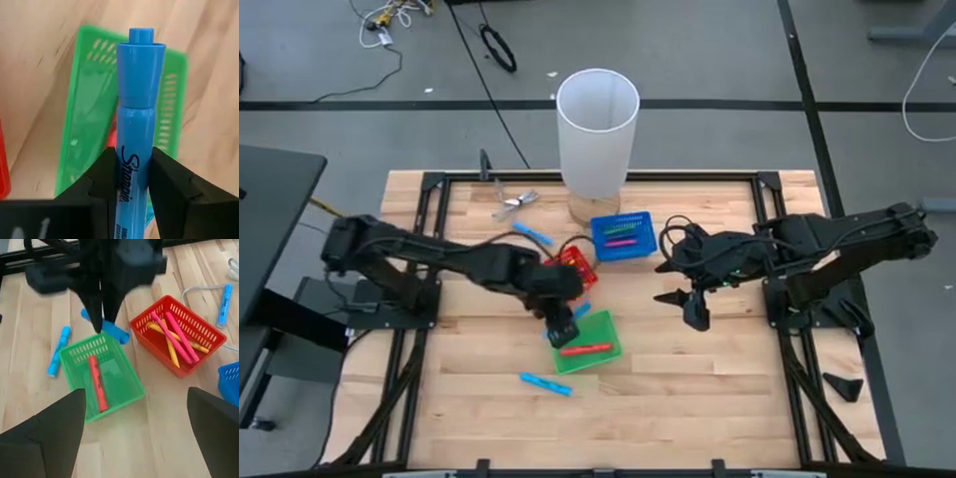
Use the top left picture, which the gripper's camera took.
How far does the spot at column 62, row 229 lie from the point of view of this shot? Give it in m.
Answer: 0.036 metres
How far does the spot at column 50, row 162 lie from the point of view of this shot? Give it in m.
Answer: 0.226 metres
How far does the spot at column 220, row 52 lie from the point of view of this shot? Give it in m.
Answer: 0.312 metres
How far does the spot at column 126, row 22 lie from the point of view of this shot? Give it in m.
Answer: 0.256 metres
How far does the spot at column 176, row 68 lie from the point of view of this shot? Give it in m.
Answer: 0.226 metres
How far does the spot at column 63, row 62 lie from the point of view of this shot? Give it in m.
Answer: 0.229 metres
